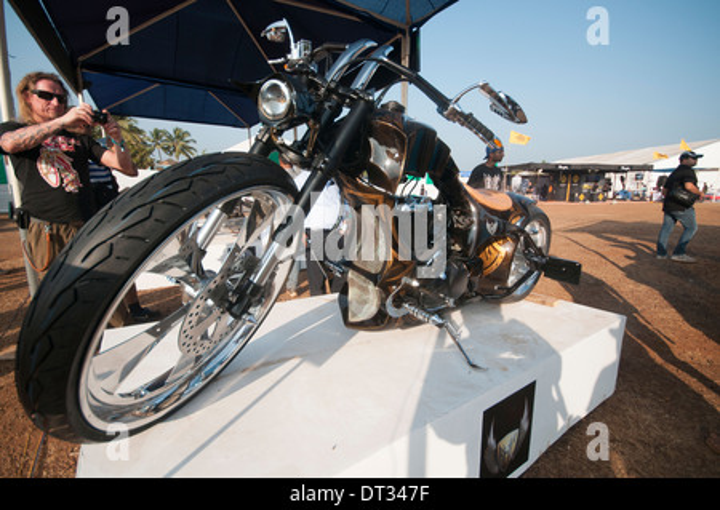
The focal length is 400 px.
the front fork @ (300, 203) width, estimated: 22.7 cm
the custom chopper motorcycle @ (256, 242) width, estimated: 85.1 cm
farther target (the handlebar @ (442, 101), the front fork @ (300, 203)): the handlebar
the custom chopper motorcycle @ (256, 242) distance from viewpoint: 119.2 cm
